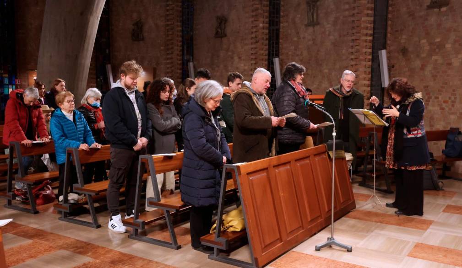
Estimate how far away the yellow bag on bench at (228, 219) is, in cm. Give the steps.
Edges: (210, 233), (243, 215)
True size ≈ 35.9 cm
Apparent size = sqrt((243 - 210)^2 + (233 - 215)^2) = 38 px
Focal length ≈ 430 px
Depth = focal length * true size / apparent size = 430 * 35.9 / 38 = 406.2 cm
